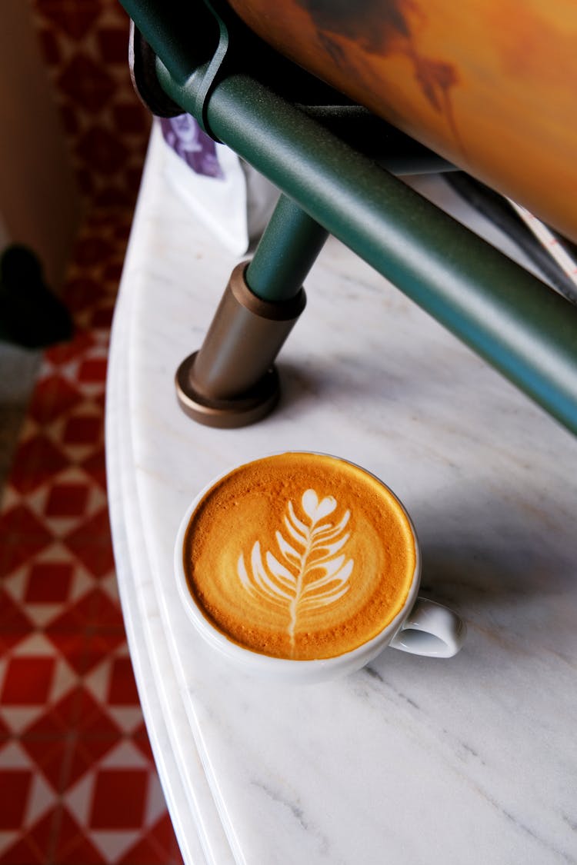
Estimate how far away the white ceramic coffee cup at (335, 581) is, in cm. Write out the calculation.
Edge pixels: (188, 614), (456, 616)
Real span: about 9.4 cm
Span in pixels = sqrt((456 - 188)^2 + (616 - 614)^2) = 268 px
Focal length: about 720 px
Distance from the camera = focal length * real span / span in pixels = 720 * 9.4 / 268 = 25.3 cm
